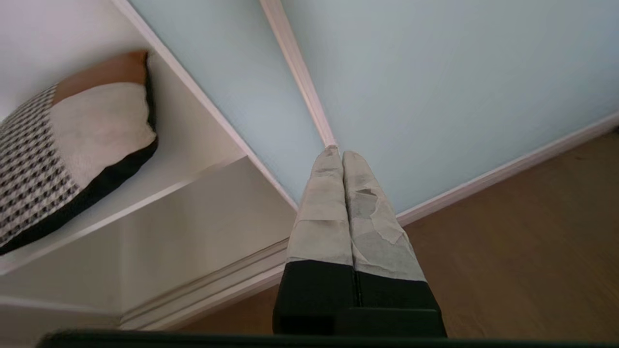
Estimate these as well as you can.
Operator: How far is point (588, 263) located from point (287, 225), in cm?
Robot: 84cm
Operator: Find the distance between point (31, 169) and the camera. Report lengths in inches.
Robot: 23in
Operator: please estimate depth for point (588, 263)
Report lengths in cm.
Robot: 81cm
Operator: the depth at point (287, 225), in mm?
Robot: 1026mm
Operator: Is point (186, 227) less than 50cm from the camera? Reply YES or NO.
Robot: NO
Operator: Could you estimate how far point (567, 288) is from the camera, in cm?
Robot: 79cm
